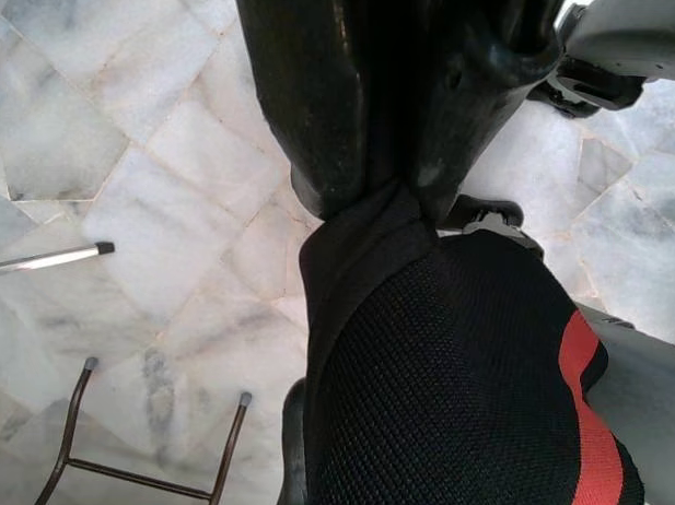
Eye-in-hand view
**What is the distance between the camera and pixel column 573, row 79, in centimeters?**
Estimated at 41.0 cm.

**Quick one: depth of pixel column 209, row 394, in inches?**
Roughly 40.8 in from the viewpoint.

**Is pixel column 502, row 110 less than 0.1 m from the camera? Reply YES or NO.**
YES

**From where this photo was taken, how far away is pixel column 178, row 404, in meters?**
The depth is 1.057 m.

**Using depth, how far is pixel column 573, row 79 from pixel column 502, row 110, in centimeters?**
roughly 42.5 cm

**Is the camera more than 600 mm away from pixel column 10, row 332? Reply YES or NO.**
YES

